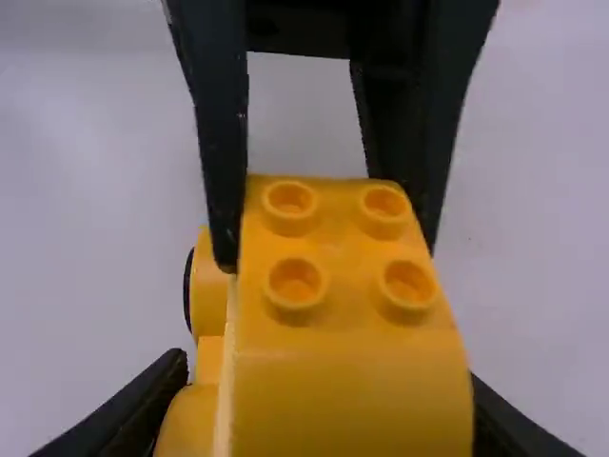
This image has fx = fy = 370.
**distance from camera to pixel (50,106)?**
7.9 in

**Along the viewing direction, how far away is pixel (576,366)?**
4.5 in

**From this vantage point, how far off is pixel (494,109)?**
8.4 in

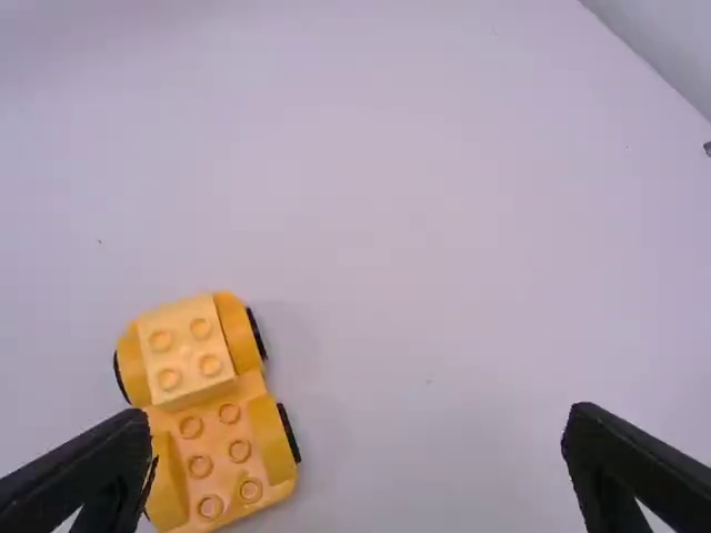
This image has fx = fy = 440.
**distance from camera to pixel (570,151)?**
12.1 in

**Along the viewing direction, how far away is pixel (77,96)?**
11.1 in

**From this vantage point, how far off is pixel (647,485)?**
2.7 in

